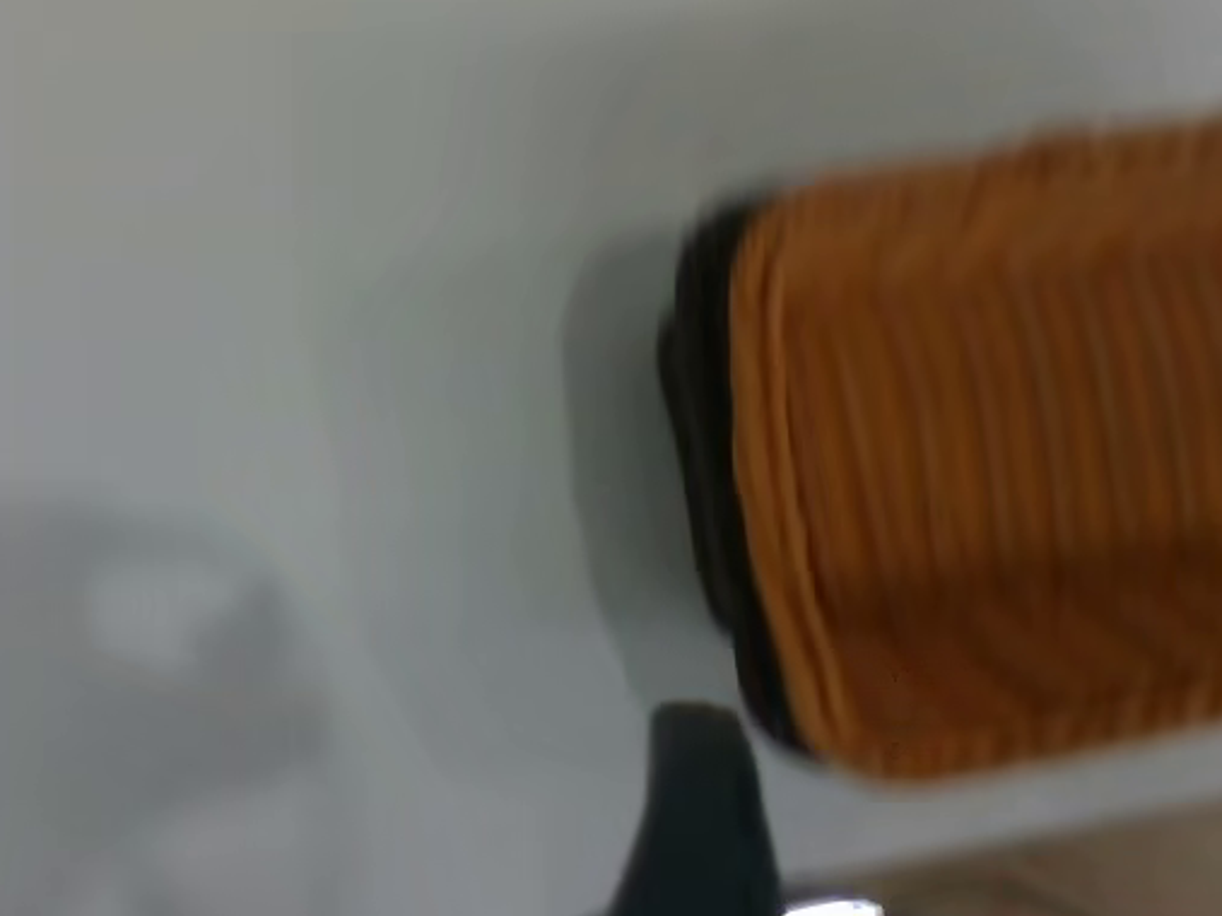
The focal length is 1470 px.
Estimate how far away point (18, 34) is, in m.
0.53
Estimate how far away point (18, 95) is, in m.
0.53
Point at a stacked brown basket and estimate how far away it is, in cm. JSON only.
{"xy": [1011, 459], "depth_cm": 57.0}
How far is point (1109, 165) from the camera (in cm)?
49.3
